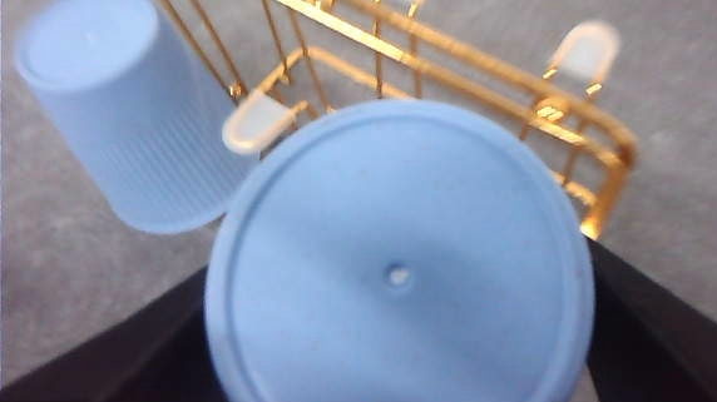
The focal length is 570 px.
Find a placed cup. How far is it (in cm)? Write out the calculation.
Position in the image: (120, 107)
Edges: (73, 153), (200, 64)
Size in the image = sqrt((200 - 73)^2 + (153 - 64)^2) = 155 px
Physical size: about 6.6 cm
Depth = focal length * physical size / size in the image = 570 * 6.6 / 155 = 24.3 cm
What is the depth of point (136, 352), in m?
0.078
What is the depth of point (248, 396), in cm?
7.6
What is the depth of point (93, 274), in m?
0.326
